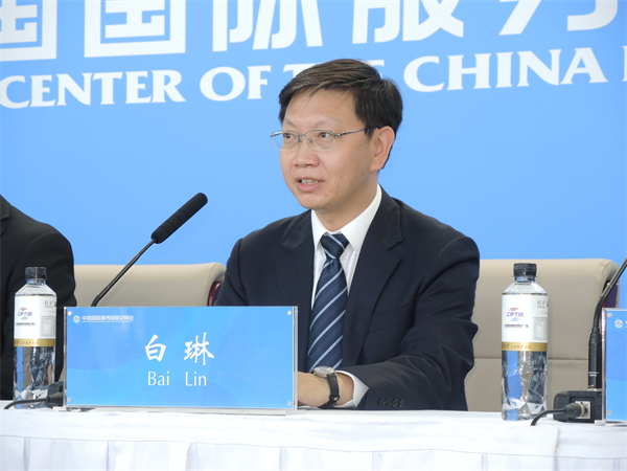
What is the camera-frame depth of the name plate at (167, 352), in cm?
357.0
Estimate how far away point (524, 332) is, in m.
3.367
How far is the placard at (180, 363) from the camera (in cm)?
357.0
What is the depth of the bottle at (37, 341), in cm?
377.0
